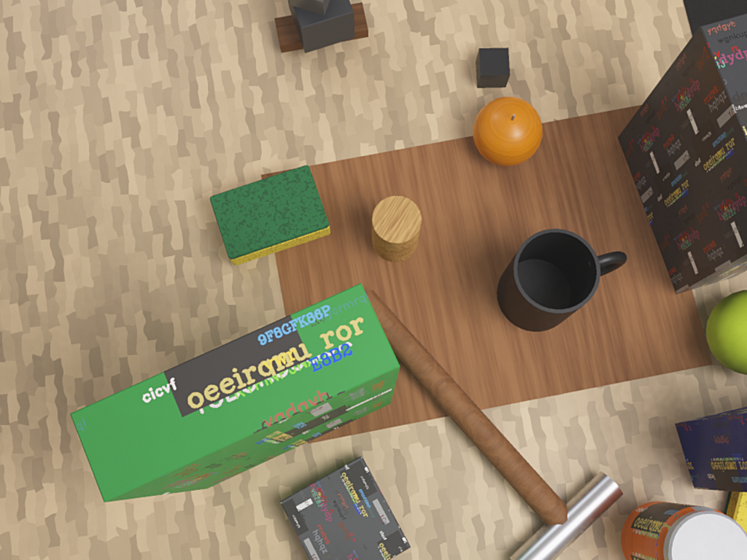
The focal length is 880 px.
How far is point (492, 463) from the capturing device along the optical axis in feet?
2.53

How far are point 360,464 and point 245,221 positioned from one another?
0.791 ft

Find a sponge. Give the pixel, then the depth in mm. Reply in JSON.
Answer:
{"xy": [270, 215], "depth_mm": 803}

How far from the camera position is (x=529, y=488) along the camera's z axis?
75.9 cm

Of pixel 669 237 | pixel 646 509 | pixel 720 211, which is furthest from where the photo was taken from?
pixel 669 237

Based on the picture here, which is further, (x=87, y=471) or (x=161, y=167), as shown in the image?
(x=161, y=167)

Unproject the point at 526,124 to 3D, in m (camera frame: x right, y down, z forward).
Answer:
(0.138, -0.140, 0.794)

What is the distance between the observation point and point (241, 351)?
50.1 cm

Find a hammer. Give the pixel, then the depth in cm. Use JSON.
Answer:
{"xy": [501, 450], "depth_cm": 76.6}

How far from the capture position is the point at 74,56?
872 mm

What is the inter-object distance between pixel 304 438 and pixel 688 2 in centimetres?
122.5

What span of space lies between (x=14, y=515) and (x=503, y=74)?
601 millimetres

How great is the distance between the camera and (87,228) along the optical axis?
835 millimetres

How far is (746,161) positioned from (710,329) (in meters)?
0.20

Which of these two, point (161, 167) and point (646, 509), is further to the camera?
point (161, 167)

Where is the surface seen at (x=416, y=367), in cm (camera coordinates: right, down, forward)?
(3.8, 7.7, 78.2)

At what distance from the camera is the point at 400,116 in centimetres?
85.8

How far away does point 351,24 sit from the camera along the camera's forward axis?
0.83 meters

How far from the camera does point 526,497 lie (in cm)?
76.3
